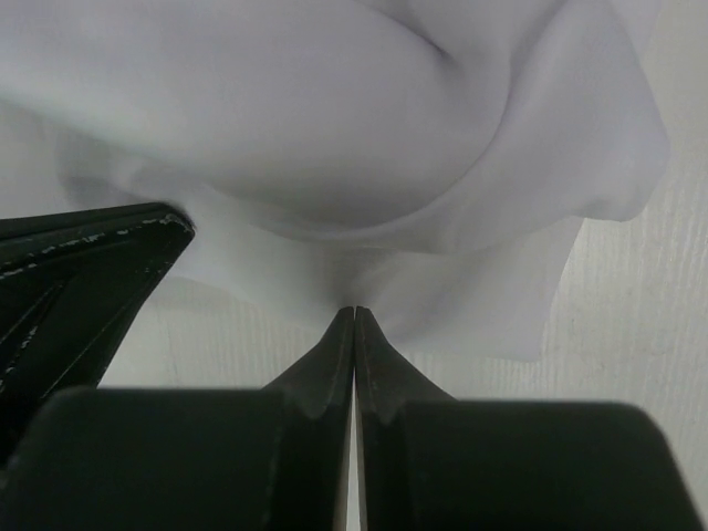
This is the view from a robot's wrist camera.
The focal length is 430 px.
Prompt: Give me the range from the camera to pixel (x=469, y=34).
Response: ~0.137 meters

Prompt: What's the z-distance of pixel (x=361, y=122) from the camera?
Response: ~0.144 meters

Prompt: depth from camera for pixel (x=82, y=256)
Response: ~0.132 meters

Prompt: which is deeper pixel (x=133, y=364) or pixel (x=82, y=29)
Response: Pixel (x=133, y=364)

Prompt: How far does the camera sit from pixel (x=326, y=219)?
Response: ~0.169 meters

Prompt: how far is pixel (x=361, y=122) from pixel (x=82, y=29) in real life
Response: ~0.094 meters

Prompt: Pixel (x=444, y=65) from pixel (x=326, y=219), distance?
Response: ~0.068 meters

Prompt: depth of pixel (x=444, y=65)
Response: ~0.141 meters

